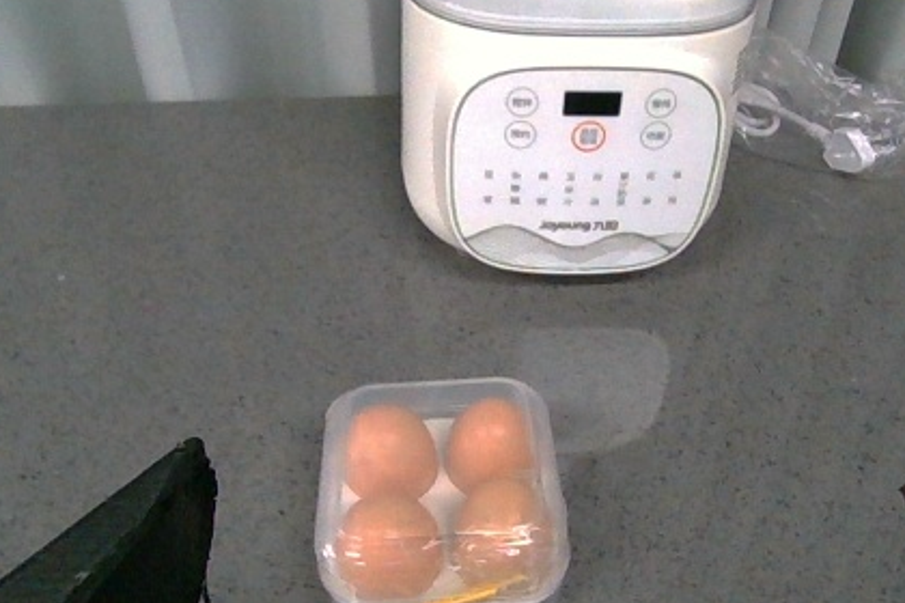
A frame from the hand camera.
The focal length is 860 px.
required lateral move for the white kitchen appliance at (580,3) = right
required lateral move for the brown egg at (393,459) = left
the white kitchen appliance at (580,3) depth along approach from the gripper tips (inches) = 16
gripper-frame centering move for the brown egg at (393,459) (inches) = left by 2, then down by 7
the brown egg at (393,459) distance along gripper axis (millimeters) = 198
